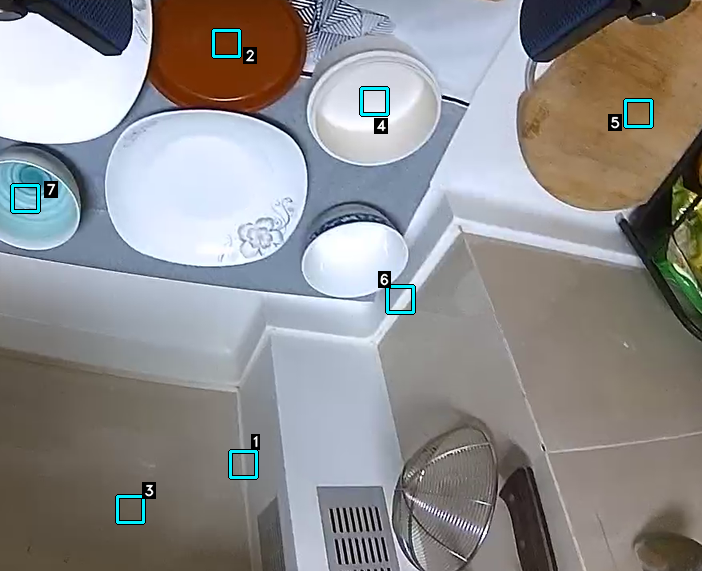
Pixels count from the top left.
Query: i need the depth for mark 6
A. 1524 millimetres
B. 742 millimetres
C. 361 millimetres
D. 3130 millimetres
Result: B
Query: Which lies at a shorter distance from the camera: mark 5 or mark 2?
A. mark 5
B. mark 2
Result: B
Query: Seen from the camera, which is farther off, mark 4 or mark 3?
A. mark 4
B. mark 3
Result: B
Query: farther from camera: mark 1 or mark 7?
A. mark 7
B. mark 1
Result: B
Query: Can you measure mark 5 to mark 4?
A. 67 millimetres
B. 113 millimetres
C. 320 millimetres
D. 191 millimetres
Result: C
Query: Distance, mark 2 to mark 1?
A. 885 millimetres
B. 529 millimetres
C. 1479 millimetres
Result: B
